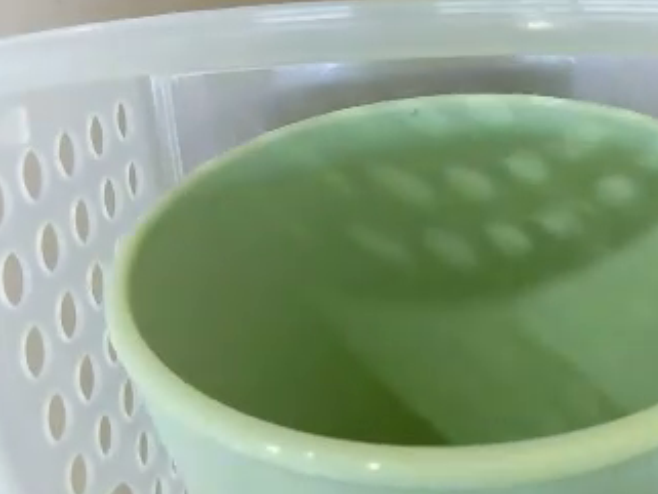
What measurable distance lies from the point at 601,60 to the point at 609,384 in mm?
69

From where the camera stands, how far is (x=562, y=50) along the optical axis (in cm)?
7.8

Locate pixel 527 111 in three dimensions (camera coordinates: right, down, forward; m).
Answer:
(0.030, -0.021, 0.110)

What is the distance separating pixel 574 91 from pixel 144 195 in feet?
0.305

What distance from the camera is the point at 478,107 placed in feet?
0.367

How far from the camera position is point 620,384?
11.7 cm

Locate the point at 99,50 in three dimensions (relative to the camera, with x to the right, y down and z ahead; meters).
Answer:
(-0.026, -0.022, 0.079)

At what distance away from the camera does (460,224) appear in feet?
0.396

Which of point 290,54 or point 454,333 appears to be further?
point 454,333

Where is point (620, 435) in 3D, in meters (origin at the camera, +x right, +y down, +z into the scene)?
(0.025, 0.016, 0.058)

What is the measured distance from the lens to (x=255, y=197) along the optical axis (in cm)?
10.9

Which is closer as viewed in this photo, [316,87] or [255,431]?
[255,431]

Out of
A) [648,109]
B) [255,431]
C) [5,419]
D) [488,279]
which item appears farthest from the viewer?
[648,109]

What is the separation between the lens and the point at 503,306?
0.126 m

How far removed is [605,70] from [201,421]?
11.8cm

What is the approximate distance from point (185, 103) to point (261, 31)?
82mm

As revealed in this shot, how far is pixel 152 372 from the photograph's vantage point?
0.074 metres

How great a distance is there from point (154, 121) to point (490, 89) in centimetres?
7.2

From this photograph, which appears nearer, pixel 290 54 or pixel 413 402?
pixel 290 54

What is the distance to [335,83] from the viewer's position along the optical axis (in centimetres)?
15.2

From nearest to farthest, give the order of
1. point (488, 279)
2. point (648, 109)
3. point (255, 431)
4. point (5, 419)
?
point (255, 431) < point (5, 419) < point (488, 279) < point (648, 109)

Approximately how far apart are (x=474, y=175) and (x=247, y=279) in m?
0.039

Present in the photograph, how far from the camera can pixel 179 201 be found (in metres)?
0.099
